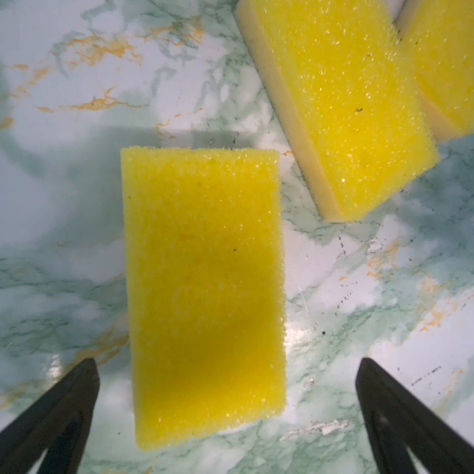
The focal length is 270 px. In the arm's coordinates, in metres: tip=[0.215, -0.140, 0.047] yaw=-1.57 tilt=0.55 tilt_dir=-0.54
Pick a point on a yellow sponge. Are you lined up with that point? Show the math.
Yellow sponge: pixel (204, 287)
Spot straight below the gripper: (209, 347)
Error right in the image: about -0.003 m
Error up in the image: about 0.024 m
Image right, in the arm's axes = (cos(yaw), sin(yaw)) = (cos(-1.57), sin(-1.57)) = (0.001, -1.000)
Image up, in the arm's axes = (-sin(yaw), cos(yaw)) = (1.000, 0.001)
Move = error right * image right + error up * image up = -0.003 * (0.001, -1.000) + 0.024 * (1.000, 0.001) = (0.024, 0.003) m
Goal = tip + move = (0.215, -0.140) + (0.024, 0.003) = (0.239, -0.137) m
Length of the move = sqrt(0.024^2 + 0.003^2) = 0.024 m
Lined up (within 0.02 m)? 0.024 >= 0.02, so no
